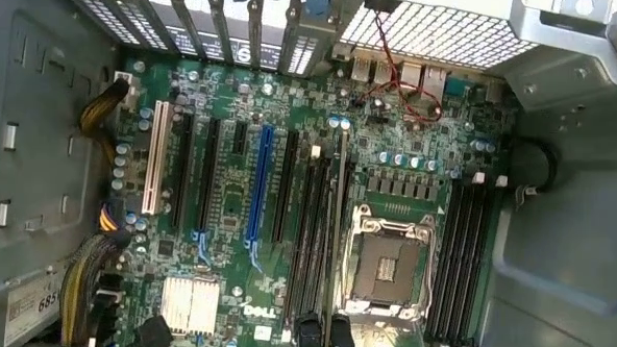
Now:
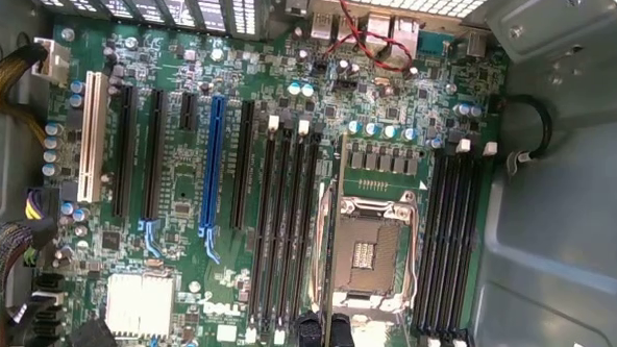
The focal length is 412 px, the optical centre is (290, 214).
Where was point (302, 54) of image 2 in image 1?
[343, 93]
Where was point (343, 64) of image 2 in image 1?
[377, 102]
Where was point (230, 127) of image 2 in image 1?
[276, 153]
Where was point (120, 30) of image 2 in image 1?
[184, 64]
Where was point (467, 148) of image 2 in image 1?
[481, 180]
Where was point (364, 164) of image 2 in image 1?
[390, 189]
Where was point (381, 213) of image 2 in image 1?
[404, 233]
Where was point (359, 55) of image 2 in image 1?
[391, 94]
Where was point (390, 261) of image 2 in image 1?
[409, 275]
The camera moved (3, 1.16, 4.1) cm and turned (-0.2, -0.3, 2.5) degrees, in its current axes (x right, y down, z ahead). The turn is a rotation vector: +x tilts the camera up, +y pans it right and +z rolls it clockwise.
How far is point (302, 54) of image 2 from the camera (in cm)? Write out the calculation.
Match in image 1: (343, 93)
Lens distortion: small
Corrected for the turn = (343, 93) rotated by (0.2, 0.3, -2.5) degrees = (340, 89)
Shift in x = 340 − 302 = 38 px
Pixels from centre = 340 − 290 = 50 px
Depth = (focal length × move right − pixels from centre × move ahead) / shift = (412 × 3 − 50 × 4.1) / 38 = (1236 − 205) / 38 = 1031 / 38 = 27.1 cm
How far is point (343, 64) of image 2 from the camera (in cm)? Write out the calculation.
Match in image 1: (377, 102)
Lens distortion: small
Corrected for the turn = (377, 102) rotated by (0.2, 0.3, -2.5) degrees = (374, 97)
Shift in y = 97 − 64 = 33 px
Pixels from centre = 97 − 214 = -117 px
Depth = (focal length × move down − pixels from centre × move ahead) / shift = (412 × 1.16 − (-117) × 4.1) / 33 = (477.92 − (-479.7)) / 33 = 957.62 / 33 = 29.0 cm
